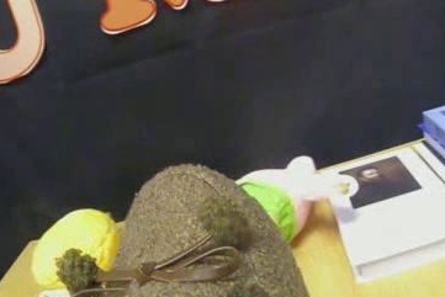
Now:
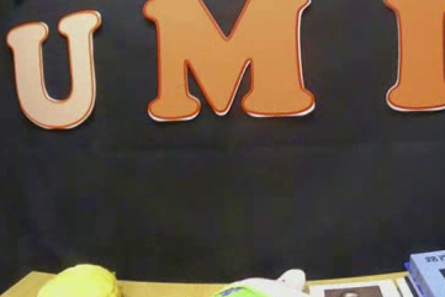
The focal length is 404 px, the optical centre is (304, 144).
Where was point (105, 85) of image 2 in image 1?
[50, 16]
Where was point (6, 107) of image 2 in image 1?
out of view
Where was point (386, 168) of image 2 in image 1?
[372, 36]
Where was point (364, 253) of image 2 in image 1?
[370, 127]
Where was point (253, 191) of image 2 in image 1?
[235, 87]
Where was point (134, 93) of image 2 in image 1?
[82, 13]
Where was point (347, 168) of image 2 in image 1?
[329, 42]
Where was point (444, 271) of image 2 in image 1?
out of view
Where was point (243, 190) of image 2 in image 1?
[224, 88]
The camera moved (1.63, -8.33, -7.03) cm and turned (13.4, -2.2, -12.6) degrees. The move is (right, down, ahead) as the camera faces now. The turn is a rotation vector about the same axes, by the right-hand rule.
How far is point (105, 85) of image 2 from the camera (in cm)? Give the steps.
Match in image 1: (50, 16)
Lens distortion: too large to triangulate
Depth by eye ≈ 80.2 cm
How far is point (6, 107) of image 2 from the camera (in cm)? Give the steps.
Match in image 1: out of view, so can't triangulate
Depth by eye ≈ 79.3 cm
